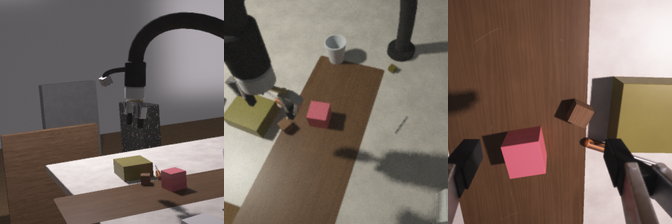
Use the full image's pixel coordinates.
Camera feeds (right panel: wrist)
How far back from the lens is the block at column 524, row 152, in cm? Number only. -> 29.5
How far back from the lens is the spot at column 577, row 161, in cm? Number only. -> 36.3
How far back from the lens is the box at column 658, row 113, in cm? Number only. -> 28.4
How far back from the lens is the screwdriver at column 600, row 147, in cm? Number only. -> 33.8
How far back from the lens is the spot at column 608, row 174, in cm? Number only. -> 37.4
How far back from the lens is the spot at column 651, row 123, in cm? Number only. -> 28.9
